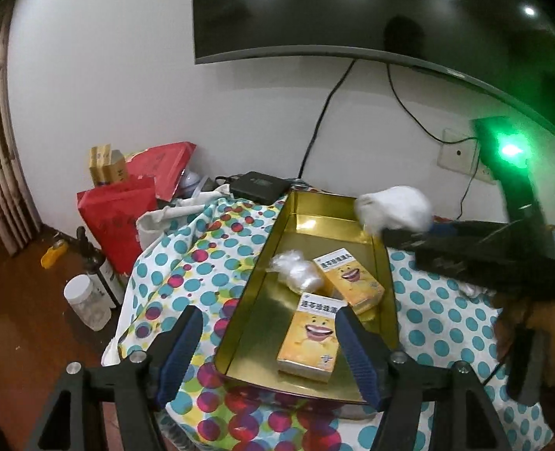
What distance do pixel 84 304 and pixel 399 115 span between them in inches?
28.55

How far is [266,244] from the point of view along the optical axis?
29.5 cm

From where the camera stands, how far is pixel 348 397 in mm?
177

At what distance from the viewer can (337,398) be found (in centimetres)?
17.8

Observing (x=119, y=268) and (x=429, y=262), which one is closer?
(x=429, y=262)

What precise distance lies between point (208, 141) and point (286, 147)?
0.203 metres

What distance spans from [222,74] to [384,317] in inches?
22.29

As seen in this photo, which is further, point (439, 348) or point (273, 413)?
point (439, 348)

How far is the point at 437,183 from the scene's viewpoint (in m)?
0.442

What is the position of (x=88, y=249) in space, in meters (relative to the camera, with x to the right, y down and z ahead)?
(-0.356, 0.038, 0.348)

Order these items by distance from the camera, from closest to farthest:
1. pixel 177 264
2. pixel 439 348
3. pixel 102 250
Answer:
pixel 439 348 < pixel 177 264 < pixel 102 250

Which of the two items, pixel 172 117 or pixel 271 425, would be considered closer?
pixel 271 425

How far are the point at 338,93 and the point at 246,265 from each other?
37.8 cm

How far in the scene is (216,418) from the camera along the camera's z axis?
0.525 ft

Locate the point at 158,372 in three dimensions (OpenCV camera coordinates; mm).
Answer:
(-39, 48, 61)

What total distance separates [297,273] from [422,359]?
185mm

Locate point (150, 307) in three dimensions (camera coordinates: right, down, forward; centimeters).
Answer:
(-16.4, 10.5, 26.5)

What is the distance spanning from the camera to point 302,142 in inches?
19.99

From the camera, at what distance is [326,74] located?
41.0 centimetres

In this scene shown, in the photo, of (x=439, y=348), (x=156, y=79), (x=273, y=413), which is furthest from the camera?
(x=156, y=79)

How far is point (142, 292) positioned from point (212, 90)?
467mm

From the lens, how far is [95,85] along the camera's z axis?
556mm

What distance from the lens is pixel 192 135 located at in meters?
0.574
